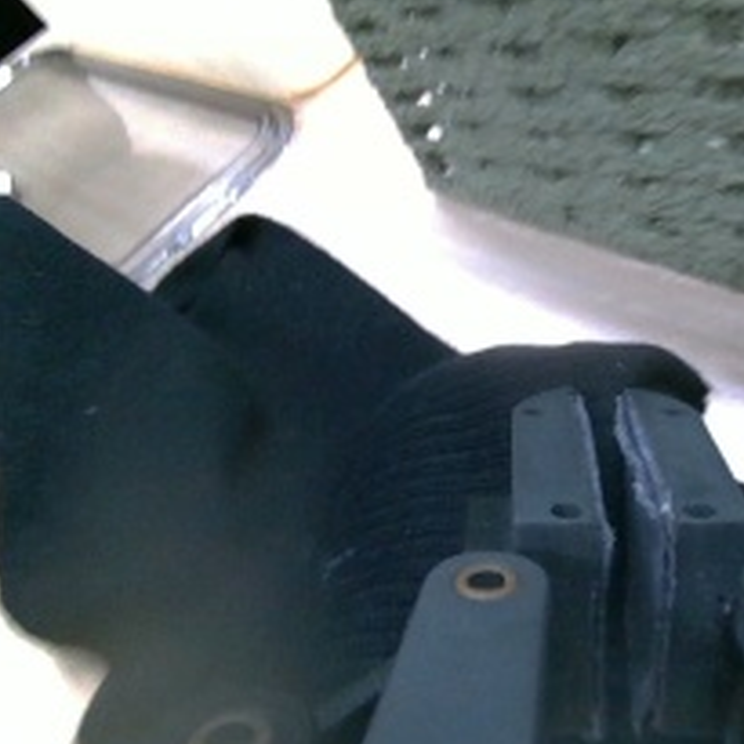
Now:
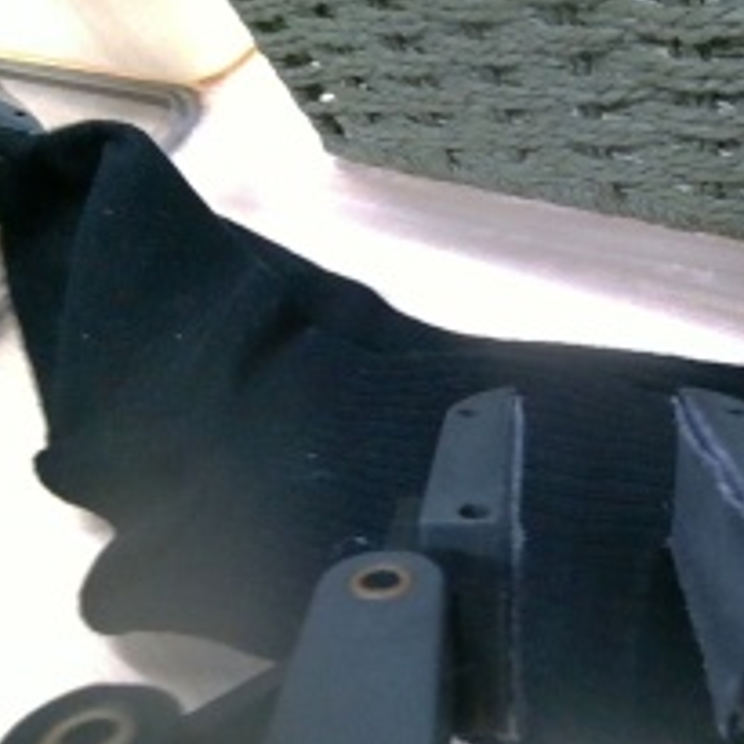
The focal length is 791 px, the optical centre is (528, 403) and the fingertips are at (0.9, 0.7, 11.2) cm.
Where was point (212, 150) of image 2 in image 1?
[300, 176]
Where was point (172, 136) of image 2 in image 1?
[263, 155]
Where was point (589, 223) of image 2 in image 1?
[710, 299]
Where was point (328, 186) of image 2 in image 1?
[431, 228]
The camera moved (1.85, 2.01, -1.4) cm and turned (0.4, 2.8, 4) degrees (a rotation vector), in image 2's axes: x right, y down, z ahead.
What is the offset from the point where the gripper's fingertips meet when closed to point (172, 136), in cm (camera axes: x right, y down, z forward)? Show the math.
Same point in image 1: (263, 155)
Lens distortion: small
Corrected for the turn = (263, 155) rotated by (-0.4, -2.8, -4) degrees = (203, 177)
Shift in y = 177 - 136 = 41 px
Pixels from centre = 177 - 403 = -226 px
Depth = (focal length * move down - pixels from centre * move ahead) / shift = (791 * 2.01 - (-226) * (-1.4)) / 41 = (1589.91 - 316.4) / 41 = 1273.51 / 41 = 31.1 cm
Right of the camera: about -14.1 cm
Down from the camera: about -10.6 cm
From the fingertips = (right, down, depth) - fingertips = (-14.1, -10.6, 31.1) - (0.9, 0.7, 11.2) = (-15.0, -11.3, 19.9) cm
Is that point where the fingertips would close? no
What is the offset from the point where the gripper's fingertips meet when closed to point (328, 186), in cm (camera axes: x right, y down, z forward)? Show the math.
Same point in image 1: (431, 228)
Lens distortion: small
Corrected for the turn = (431, 228) rotated by (-0.4, -2.8, -4) degrees = (380, 241)
Shift in y = 241 - 186 = 55 px
Pixels from centre = 241 - 403 = -162 px
Depth = (focal length * move down - pixels from centre * move ahead) / shift = (791 * 2.01 - (-162) * (-1.4)) / 55 = (1589.91 - 226.8) / 55 = 1363.11 / 55 = 24.8 cm
Right of the camera = (x - centre x) * depth / focal length = (328 - 528) * 24.8 / 791 = -6.3 cm
Down from the camera = (y - centre y) * depth / focal length = (186 - 403) * 24.8 / 791 = -6.8 cm
From the fingertips = (right, down, depth) - fingertips = (-6.3, -6.8, 24.8) - (0.9, 0.7, 11.2) = (-7.2, -7.5, 13.6) cm
Is that point where the fingertips would close? no
